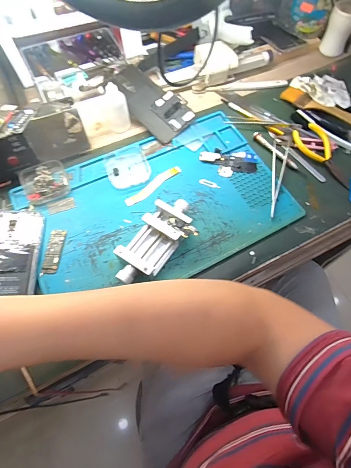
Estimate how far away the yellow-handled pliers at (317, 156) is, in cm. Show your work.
Edge pixels: (292, 131), (348, 188)
Real size across the view ≈ 13.3 cm
Size in pixels = √((348 - 292)² + (188 - 131)²) = 80 px
Focal length ≈ 290 px
Depth = focal length × real size / size in pixels = 290 × 13.3 / 80 = 48.2 cm
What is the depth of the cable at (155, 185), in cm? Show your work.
Edge pixels: (127, 205), (178, 167)
Real size across the view ≈ 10.1 cm
Size in pixels = √((178 - 127)² + (205 - 167)²) = 64 px
Depth = focal length × real size / size in pixels = 290 × 10.1 / 64 = 45.8 cm
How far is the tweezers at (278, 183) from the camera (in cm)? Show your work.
Edge pixels: (278, 140), (270, 218)
Real size across the view ≈ 12.6 cm
Size in pixels = √((278 - 270)² + (218 - 140)²) = 78 px
Depth = focal length × real size / size in pixels = 290 × 12.6 / 78 = 46.8 cm
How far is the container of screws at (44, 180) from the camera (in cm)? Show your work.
Edge pixels: (23, 190), (67, 174)
Real size across the view ≈ 7.1 cm
Size in pixels = √((67 - 23)² + (190 - 174)²) = 47 px
Depth = focal length × real size / size in pixels = 290 × 7.1 / 47 = 43.8 cm
